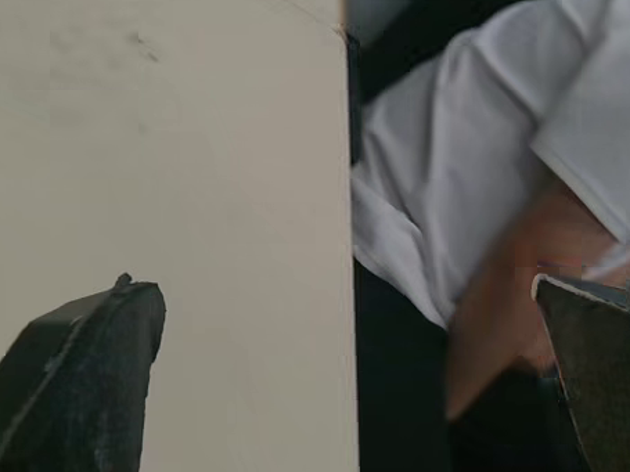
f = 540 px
point (144, 49)/the white shirt at pixel (524, 148) closer to camera:
point (144, 49)
the white shirt at pixel (524, 148)–point (600, 226) distance:
106 millimetres
nearer of point (123, 103) and point (549, 327):
point (549, 327)
front-most of point (388, 183), point (565, 114):
point (565, 114)
point (446, 125) distance from point (144, 49):
364 millimetres
